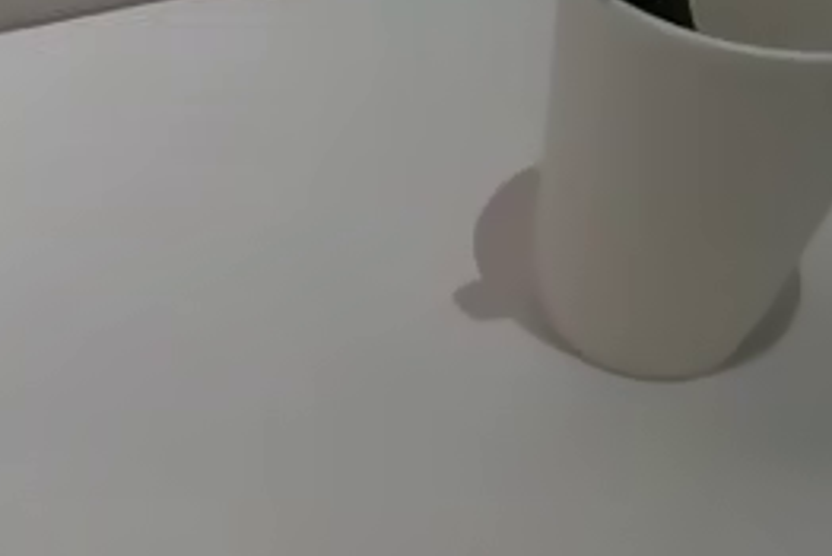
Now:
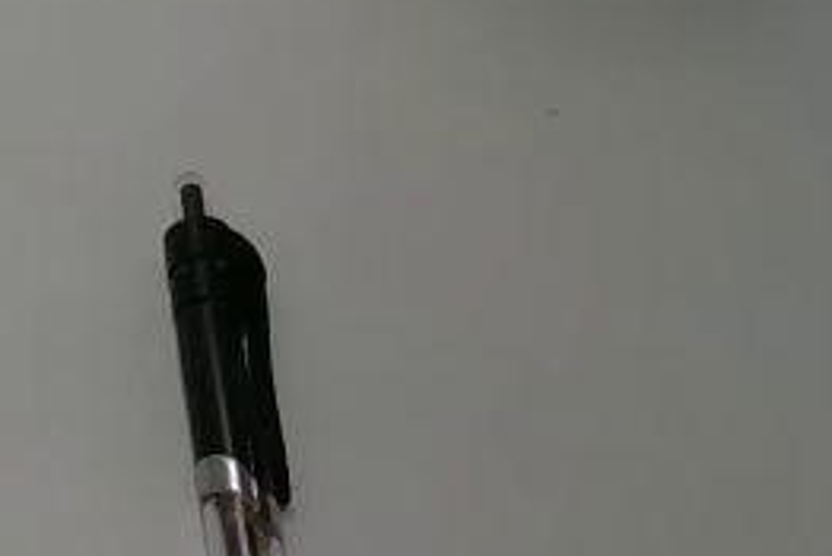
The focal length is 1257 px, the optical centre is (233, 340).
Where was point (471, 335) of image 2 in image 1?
out of view
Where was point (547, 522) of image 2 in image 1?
out of view
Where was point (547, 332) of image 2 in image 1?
out of view
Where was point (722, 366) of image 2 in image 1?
out of view
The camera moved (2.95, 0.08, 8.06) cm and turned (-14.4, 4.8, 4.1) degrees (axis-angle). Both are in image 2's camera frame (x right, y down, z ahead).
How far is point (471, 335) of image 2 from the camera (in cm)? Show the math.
Match in image 1: out of view, so can't triangulate
Depth: about 20.9 cm
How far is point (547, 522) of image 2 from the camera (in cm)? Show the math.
Match in image 1: out of view, so can't triangulate
Depth: about 19.6 cm
